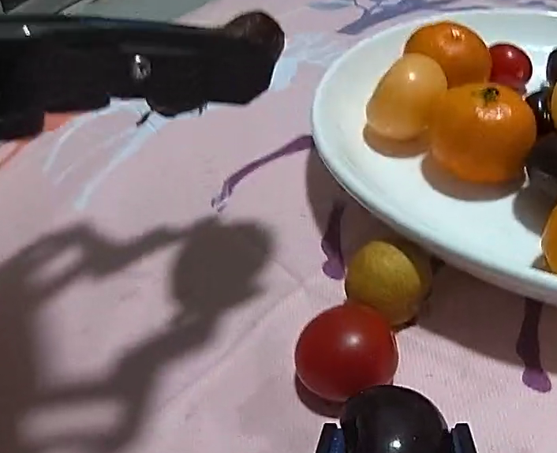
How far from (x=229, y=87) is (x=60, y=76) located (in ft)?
0.171

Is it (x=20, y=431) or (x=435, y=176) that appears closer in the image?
(x=20, y=431)

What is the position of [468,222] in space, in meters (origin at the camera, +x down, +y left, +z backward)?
(-0.003, -0.072, -0.177)

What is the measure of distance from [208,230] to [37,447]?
0.119 metres

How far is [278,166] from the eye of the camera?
24.7cm

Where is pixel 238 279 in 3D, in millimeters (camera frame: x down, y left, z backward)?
(21, 16, -193)

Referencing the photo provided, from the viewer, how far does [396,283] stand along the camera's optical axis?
147mm

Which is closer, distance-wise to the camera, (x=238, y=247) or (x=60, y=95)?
(x=60, y=95)

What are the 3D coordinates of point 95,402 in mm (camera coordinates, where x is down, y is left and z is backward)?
(60, 71, -164)

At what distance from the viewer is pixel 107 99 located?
0.107 m

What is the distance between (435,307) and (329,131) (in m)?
0.085

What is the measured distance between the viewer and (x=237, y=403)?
150 millimetres

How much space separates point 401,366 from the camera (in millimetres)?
146

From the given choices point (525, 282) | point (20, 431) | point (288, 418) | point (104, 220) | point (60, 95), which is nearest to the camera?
point (60, 95)

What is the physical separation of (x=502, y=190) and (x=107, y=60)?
6.27 inches

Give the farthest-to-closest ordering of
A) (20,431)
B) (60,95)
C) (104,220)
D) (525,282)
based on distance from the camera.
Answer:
(104,220) → (20,431) → (525,282) → (60,95)

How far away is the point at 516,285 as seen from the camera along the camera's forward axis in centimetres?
12.3

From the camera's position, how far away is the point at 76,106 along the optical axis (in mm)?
98

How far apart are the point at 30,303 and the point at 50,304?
15 mm

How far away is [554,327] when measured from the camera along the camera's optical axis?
0.142m

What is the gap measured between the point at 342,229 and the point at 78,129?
9.66 inches

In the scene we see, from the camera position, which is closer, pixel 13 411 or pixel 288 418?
pixel 288 418

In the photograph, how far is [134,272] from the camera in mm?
212
